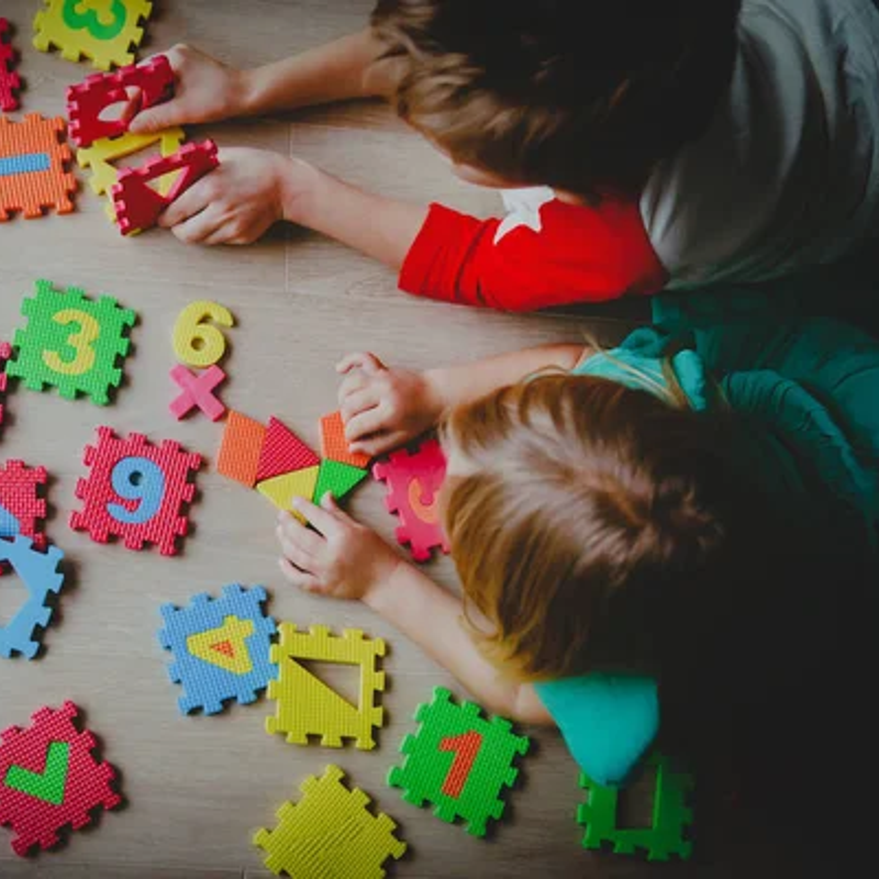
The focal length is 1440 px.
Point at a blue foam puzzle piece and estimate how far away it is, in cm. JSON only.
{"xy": [205, 673], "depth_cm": 103.4}
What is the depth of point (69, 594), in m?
1.044
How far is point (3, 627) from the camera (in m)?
1.036
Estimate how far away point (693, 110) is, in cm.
85.6
